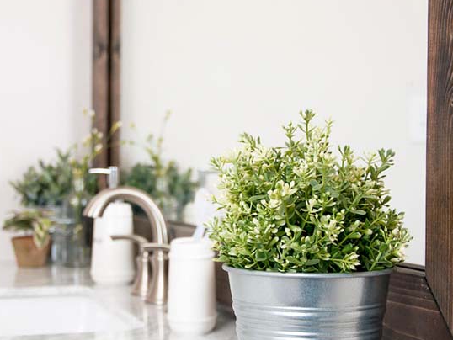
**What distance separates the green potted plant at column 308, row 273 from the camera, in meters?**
1.15 m

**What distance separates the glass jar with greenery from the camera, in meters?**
2.16 m

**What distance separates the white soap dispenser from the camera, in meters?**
1.94 m

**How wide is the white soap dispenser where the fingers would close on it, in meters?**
0.06 m

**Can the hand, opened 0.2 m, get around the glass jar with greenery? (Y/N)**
Y

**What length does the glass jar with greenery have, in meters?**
0.28 m

